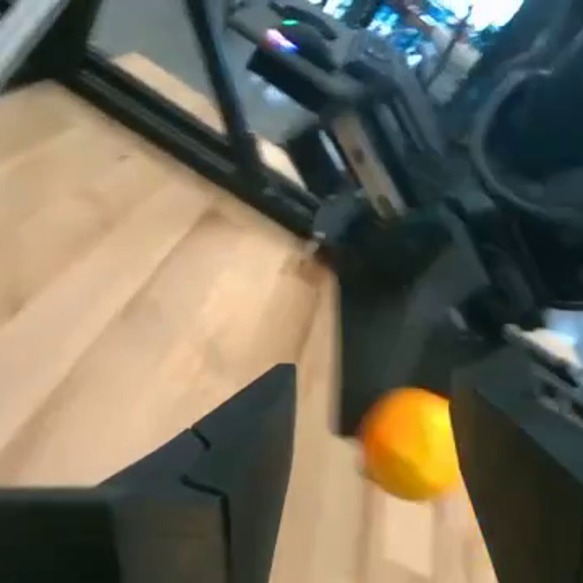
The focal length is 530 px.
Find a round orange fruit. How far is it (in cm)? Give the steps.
Position in the image: (405, 428)
Edges: (399, 390), (416, 498)
Apparent span = √((416 - 399)² + (498 - 390)²) = 109 px
Actual span ≈ 3.1 cm
Distance from the camera = focal length · actual span / apparent span = 530 · 3.1 / 109 = 15.1 cm
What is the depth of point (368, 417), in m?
0.158
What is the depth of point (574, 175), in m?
0.216
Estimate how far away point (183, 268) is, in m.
0.441
